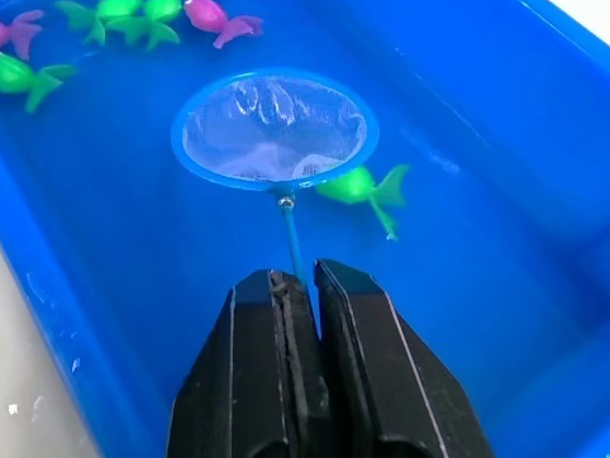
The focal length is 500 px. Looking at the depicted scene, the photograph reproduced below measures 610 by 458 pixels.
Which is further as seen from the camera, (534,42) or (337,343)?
(534,42)

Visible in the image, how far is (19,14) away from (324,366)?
0.239 meters

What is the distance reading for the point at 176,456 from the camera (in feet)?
0.185

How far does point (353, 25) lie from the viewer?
0.253 metres

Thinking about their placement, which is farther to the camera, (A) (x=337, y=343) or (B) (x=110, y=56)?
(B) (x=110, y=56)

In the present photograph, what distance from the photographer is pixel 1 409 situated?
6.86 inches

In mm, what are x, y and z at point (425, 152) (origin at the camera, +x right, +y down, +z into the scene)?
(53, -34, 226)

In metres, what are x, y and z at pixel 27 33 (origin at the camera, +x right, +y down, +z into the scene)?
(-0.128, -0.091, 0.222)

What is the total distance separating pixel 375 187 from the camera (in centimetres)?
20.6

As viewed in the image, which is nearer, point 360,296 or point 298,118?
point 360,296

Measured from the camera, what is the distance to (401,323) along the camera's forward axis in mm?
70

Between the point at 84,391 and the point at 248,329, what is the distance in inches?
2.05

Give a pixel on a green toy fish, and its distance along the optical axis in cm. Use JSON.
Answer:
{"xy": [362, 185], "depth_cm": 19.7}

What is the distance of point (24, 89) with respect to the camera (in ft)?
0.684

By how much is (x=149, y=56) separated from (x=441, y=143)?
0.140 meters

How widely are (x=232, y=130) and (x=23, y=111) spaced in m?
0.099

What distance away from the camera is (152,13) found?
231 millimetres

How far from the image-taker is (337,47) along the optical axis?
0.820 feet
